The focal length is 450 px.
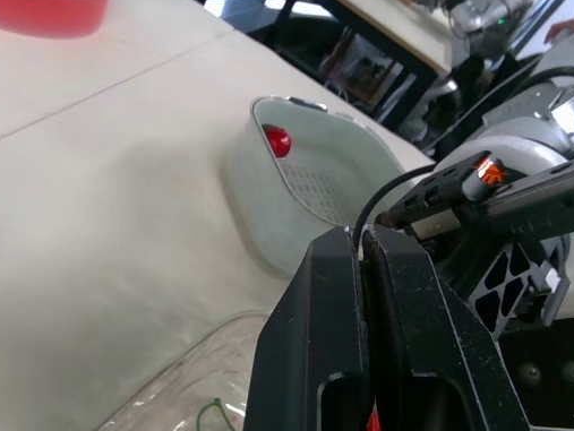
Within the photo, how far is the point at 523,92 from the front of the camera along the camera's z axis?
228 millimetres

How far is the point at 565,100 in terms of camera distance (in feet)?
0.639

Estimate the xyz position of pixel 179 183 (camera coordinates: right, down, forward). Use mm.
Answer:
(-86, -26, 367)

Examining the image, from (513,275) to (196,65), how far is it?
0.465 meters

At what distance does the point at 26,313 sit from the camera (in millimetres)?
241

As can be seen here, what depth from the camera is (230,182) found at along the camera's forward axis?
0.376m

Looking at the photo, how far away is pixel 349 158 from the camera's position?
44.9 centimetres

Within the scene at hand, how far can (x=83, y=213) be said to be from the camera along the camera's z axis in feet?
0.999

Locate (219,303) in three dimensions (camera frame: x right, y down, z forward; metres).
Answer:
(-0.045, 0.059, 0.305)

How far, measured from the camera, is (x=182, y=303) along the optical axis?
292 mm

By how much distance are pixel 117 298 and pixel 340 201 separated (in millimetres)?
219

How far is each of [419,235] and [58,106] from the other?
32.9cm

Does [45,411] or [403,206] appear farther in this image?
[45,411]

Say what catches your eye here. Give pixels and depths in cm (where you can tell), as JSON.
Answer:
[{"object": "lone cherry", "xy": [279, 141]}, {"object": "white colander", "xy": [327, 175], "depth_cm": 43.6}]

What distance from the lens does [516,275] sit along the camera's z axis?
0.418ft

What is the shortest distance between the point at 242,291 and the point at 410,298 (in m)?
0.265

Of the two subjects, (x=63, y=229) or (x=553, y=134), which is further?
(x=63, y=229)
